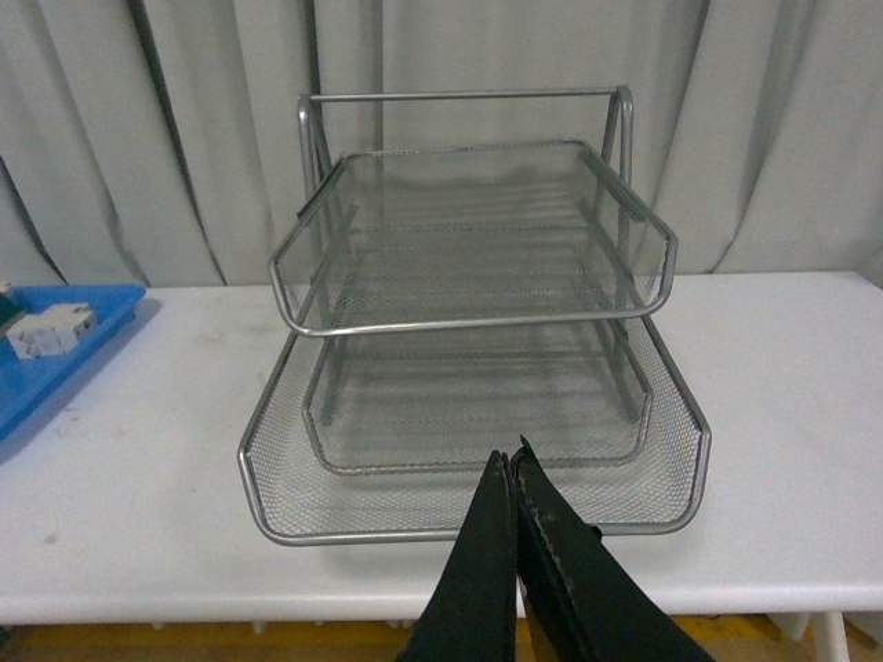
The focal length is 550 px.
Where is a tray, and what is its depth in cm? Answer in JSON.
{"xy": [375, 265], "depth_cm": 64.3}
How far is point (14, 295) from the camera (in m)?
0.704
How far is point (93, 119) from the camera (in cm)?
61.3
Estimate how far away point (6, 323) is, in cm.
67.1
